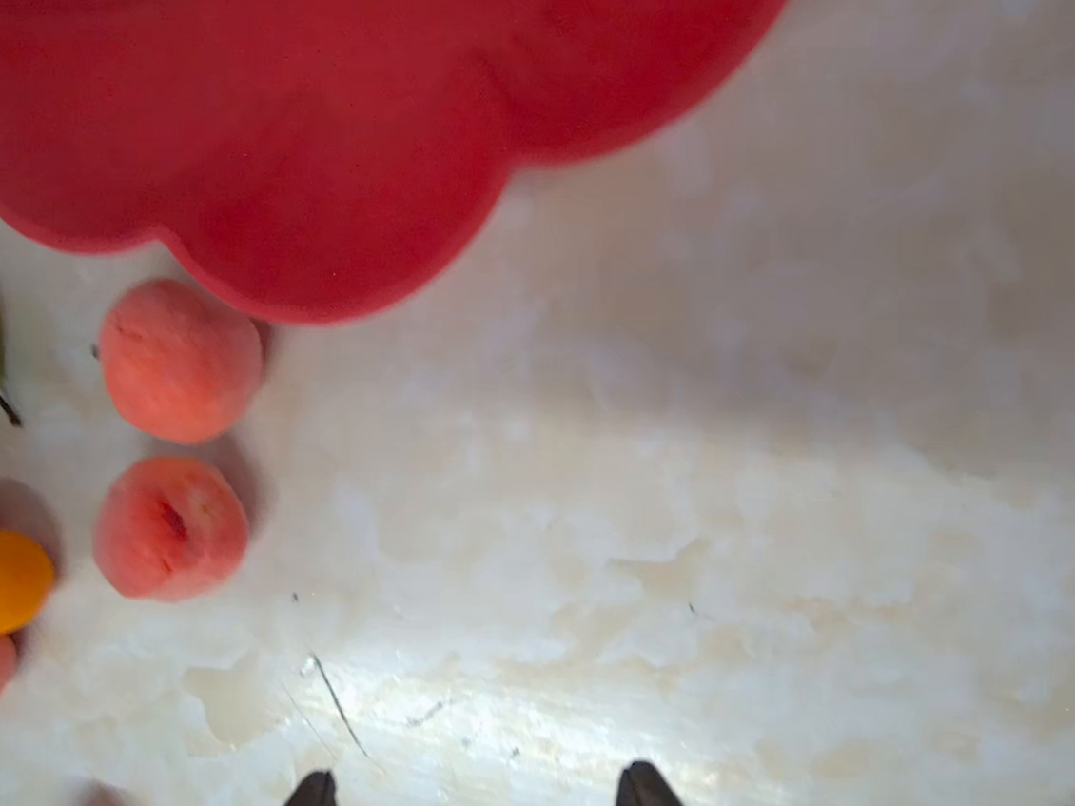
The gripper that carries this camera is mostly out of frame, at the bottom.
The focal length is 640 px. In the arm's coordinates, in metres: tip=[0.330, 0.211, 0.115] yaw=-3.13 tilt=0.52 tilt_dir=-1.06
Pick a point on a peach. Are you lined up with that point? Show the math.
Peach: at (169, 521)
Spot straight below the gripper: (561, 614)
Offset right in the image ≈ -0.104 m
Offset up in the image ≈ 0.028 m
Image right, in the arm's axes = (cos(yaw), sin(yaw)) = (cos(-3.13), sin(-3.13)) = (-1.000, -0.012)
Image up, in the arm's axes = (-sin(yaw), cos(yaw)) = (0.012, -1.000)
Move = offset right × image right + offset up × image up = -0.104 × (-1.000, -0.012) + 0.028 × (0.012, -1.000) = (0.104, -0.027) m
New position = tip + move = (0.330, 0.211) + (0.104, -0.027) = (0.434, 0.184) m
Length of the move = √(0.104² + (-0.027)²) = 0.107 m
Lined up (within 0.02 m)? 0.107 ≥ 0.02, so no
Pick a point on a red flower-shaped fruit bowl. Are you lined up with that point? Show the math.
Red flower-shaped fruit bowl: at (270, 81)
Spot straight below the gripper: (561, 614)
Offset right in the image ≈ -0.086 m
Offset up in the image ≈ 0.152 m
Image right, in the arm's axes = (cos(yaw), sin(yaw)) = (cos(-3.13), sin(-3.13)) = (-1.000, -0.012)
Image up, in the arm's axes = (-sin(yaw), cos(yaw)) = (0.012, -1.000)
Move = offset right × image right + offset up × image up = -0.086 × (-1.000, -0.012) + 0.152 × (0.012, -1.000) = (0.088, -0.151) m
New position = tip + move = (0.330, 0.211) + (0.088, -0.151) = (0.418, 0.060) m
Length of the move = √(0.088² + (-0.151)²) = 0.175 m
Lined up (within 0.02 m)? 0.175 ≥ 0.02, so no
